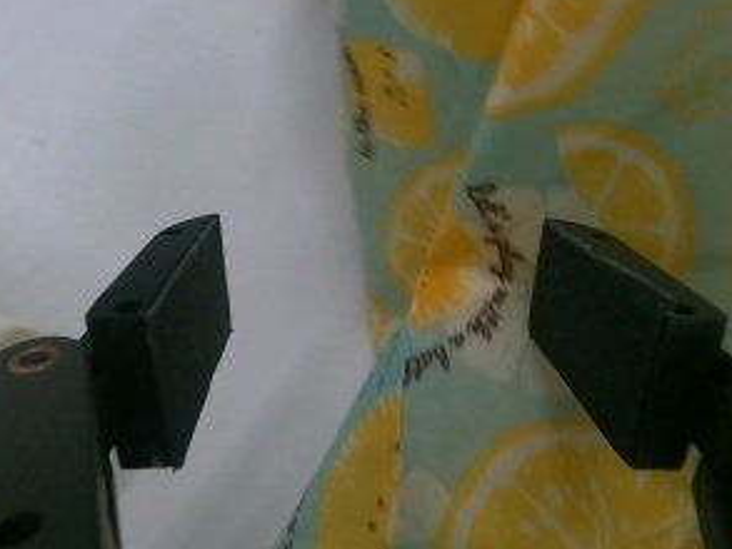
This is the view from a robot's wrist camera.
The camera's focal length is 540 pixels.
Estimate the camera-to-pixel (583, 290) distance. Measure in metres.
0.095m
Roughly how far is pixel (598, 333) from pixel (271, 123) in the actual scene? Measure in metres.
0.147m
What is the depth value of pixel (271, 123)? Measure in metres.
0.200m
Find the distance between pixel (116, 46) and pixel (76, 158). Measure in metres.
0.053m
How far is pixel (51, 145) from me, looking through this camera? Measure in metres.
0.188m
